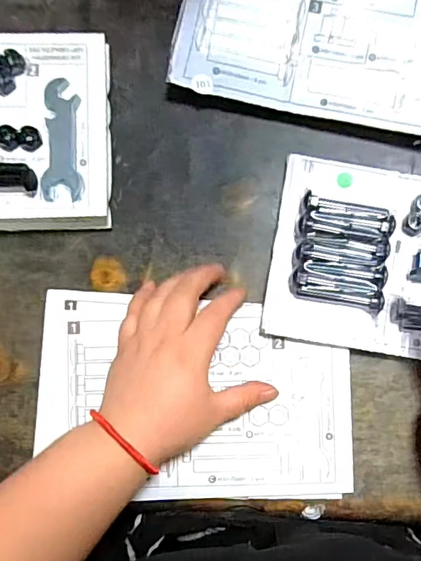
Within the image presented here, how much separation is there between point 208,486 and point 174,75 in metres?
0.329

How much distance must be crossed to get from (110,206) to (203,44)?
5.89 inches

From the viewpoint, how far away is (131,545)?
13.46 inches

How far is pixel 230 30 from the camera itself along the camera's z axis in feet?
1.395

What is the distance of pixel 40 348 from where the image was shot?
401 millimetres

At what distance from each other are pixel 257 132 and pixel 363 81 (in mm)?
94

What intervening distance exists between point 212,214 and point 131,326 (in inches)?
4.58

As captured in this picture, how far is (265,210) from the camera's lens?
0.402 metres

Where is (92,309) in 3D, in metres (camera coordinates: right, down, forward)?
(-0.096, 0.026, 0.403)

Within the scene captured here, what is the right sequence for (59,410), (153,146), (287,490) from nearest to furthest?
(287,490), (59,410), (153,146)

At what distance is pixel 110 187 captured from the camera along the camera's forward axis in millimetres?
419

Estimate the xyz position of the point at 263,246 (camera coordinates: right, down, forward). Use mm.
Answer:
(45, -26, 399)

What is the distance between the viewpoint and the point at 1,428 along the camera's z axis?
395mm

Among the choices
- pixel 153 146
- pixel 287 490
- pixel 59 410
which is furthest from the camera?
pixel 153 146

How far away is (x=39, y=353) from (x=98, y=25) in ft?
0.910

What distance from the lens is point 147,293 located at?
1.249ft

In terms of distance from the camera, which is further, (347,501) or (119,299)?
(119,299)

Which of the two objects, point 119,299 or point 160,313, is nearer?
point 160,313

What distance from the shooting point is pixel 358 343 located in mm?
362

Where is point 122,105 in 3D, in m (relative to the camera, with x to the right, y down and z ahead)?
(-0.070, -0.140, 0.434)

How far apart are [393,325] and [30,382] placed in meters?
0.301

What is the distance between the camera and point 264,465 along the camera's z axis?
352 mm

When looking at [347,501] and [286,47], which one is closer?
[347,501]
